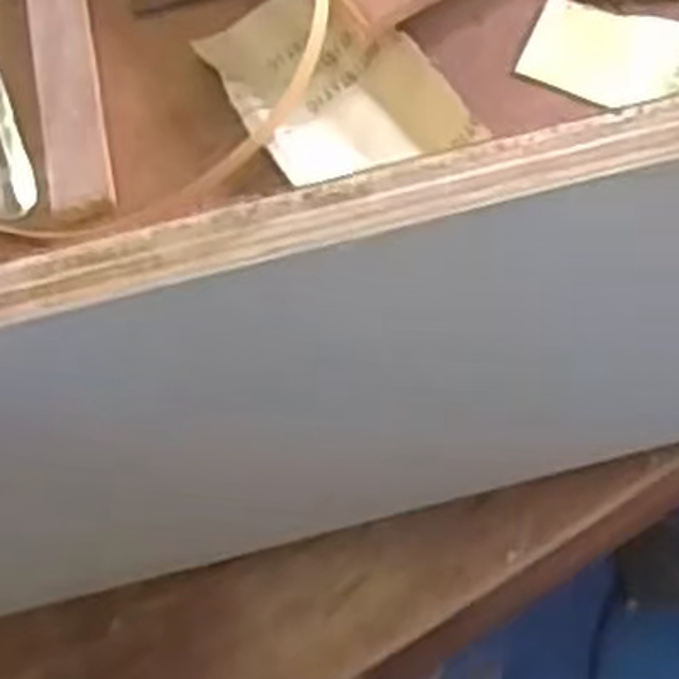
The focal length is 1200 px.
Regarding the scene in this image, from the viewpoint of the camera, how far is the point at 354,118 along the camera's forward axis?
0.763 metres

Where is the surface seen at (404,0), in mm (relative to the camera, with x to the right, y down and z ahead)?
(40, -210, 726)

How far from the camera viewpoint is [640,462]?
27.01 inches

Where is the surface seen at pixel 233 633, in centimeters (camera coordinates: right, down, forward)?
(-5.7, 15.6, 67.9)

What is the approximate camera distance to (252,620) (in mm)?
679

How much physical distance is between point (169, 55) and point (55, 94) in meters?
0.083

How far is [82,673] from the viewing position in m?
0.672

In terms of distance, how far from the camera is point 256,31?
2.596 feet

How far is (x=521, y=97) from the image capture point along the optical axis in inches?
29.87

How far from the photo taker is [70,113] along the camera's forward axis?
76.3 centimetres

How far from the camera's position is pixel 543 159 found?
34.2 centimetres

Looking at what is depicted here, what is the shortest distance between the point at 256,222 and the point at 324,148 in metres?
0.414

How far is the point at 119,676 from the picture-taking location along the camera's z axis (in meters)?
0.674

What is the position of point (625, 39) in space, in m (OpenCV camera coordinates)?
(0.186, -0.195, 0.763)
